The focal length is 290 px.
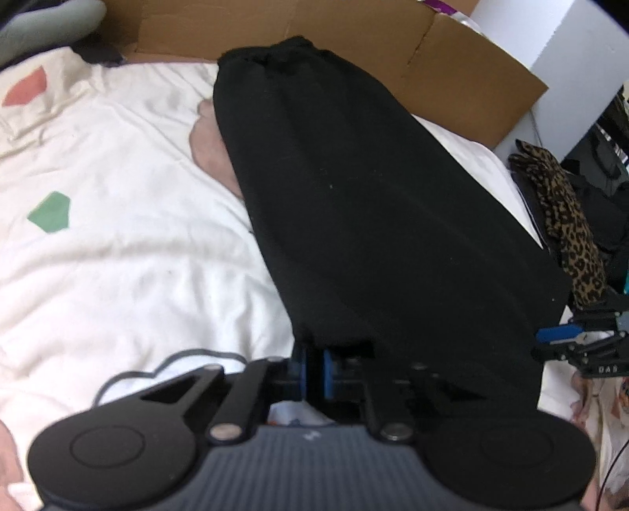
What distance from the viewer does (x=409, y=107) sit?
0.438m

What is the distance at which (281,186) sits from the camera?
207 millimetres

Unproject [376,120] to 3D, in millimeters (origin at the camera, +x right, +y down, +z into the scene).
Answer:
(78, -188, 318)

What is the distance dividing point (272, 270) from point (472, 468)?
14.9 centimetres

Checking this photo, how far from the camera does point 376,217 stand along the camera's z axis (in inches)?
9.07

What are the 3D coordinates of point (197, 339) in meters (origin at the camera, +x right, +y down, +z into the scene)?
(-0.066, 0.038, 0.153)

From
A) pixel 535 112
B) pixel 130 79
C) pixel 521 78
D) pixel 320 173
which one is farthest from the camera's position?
pixel 535 112

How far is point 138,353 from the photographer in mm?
136

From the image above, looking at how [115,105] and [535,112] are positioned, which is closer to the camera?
[115,105]

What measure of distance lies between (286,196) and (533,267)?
0.311 m

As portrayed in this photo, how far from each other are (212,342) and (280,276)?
54mm

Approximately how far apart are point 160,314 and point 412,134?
0.338 m

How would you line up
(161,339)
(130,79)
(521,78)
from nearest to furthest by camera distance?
(161,339)
(130,79)
(521,78)

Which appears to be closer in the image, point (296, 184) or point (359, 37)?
point (296, 184)

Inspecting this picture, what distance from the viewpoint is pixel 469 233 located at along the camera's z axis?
0.270 m

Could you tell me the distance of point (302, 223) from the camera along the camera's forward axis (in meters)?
0.196

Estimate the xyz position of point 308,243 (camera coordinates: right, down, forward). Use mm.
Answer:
(-3, -19, 191)

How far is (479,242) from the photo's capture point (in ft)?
0.877

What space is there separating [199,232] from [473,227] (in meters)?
0.269

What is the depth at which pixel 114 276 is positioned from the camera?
0.504ft

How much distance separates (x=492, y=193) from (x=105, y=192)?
0.480 meters

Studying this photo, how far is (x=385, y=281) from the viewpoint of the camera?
0.202 metres

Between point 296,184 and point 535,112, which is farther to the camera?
point 535,112
